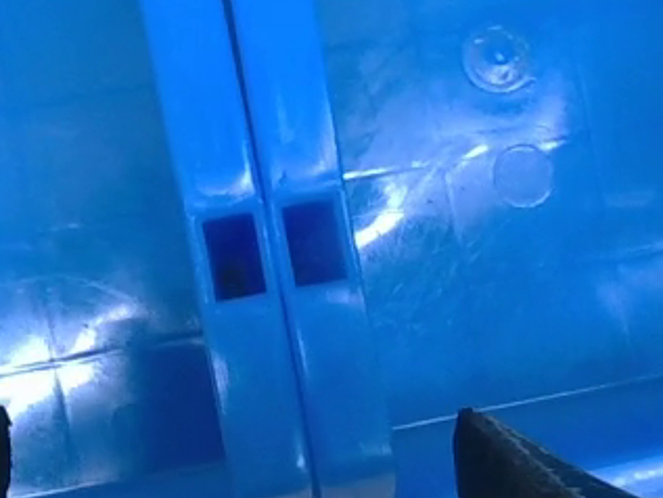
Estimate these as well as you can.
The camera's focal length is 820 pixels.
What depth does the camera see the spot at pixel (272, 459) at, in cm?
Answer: Approximately 11 cm
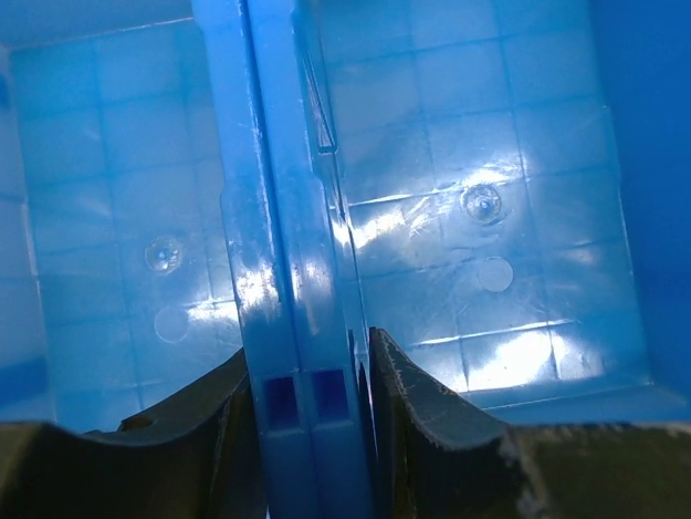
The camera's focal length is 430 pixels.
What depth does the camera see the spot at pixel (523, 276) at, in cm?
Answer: Approximately 19 cm
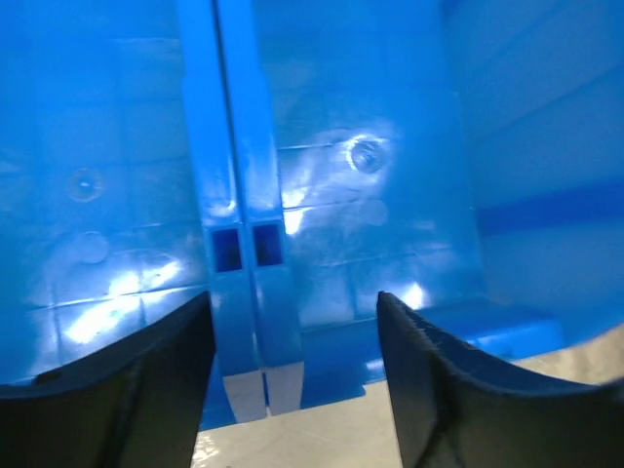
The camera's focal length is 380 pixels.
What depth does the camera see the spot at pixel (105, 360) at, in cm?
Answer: Approximately 8 cm
